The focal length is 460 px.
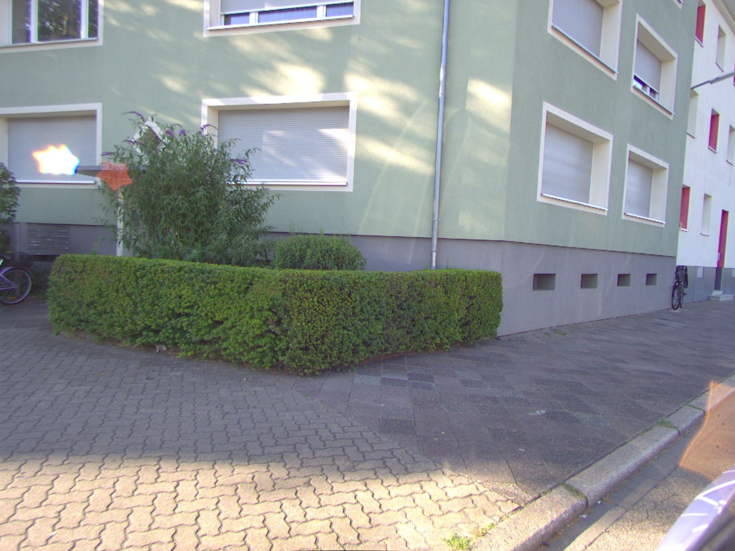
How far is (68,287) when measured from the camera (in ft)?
18.0

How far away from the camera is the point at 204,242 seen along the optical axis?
6361 mm

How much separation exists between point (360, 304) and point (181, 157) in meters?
3.21

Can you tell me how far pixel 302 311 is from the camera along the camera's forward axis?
4.78 meters

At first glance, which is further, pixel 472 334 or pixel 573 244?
pixel 573 244

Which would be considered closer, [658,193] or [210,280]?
[210,280]

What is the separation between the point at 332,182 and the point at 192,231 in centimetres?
290

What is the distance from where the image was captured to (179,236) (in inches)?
244

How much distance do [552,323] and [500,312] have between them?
2242 millimetres

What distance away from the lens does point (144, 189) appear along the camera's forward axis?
6010mm

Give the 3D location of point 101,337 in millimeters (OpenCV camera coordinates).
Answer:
(-3294, 743, 5497)

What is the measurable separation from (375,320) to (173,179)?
3.20 metres

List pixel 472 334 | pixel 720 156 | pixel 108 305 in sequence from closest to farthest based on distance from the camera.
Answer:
pixel 108 305 < pixel 472 334 < pixel 720 156

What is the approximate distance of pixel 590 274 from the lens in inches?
420

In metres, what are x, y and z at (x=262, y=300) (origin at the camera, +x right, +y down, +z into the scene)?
(-1.12, 0.25, 4.79)

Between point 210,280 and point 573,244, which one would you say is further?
point 573,244

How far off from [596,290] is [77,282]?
9952mm

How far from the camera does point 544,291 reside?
882cm

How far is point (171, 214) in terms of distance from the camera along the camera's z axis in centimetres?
605

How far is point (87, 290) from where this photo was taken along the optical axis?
536cm

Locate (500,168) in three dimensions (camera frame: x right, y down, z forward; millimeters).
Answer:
(2216, -1722, 7688)

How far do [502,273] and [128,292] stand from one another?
5.68 m

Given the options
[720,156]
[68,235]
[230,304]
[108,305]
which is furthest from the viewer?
[720,156]
